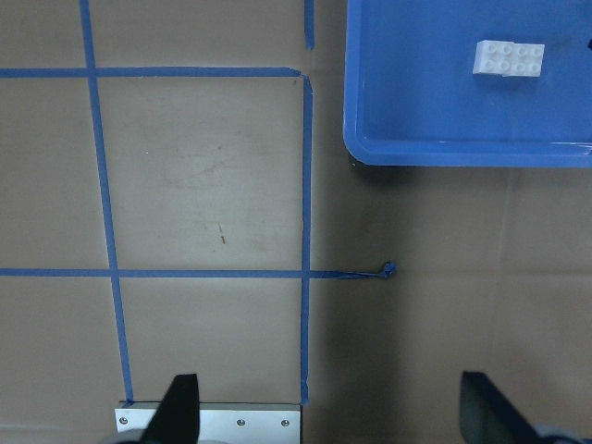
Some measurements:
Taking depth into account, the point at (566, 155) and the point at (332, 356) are 36.4cm apart.
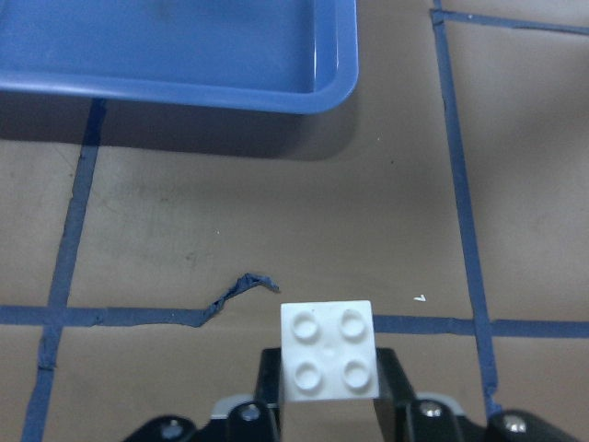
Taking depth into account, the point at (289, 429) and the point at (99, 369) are 10.2cm apart.
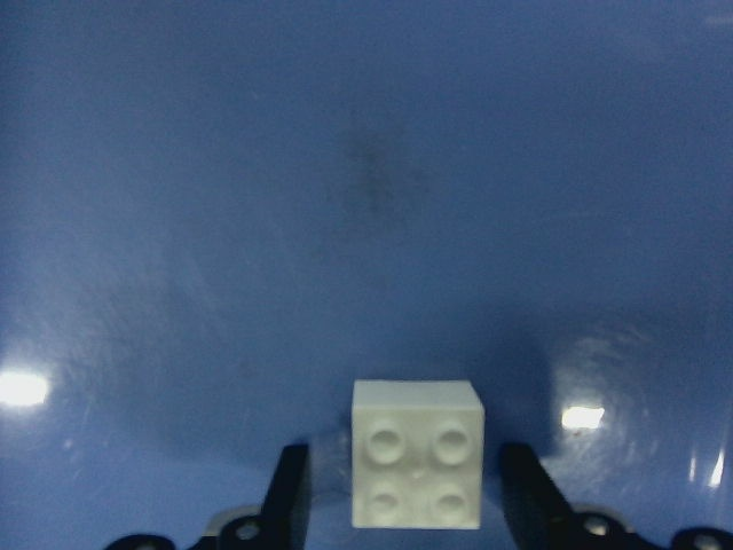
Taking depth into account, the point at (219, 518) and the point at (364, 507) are 5.2cm apart.
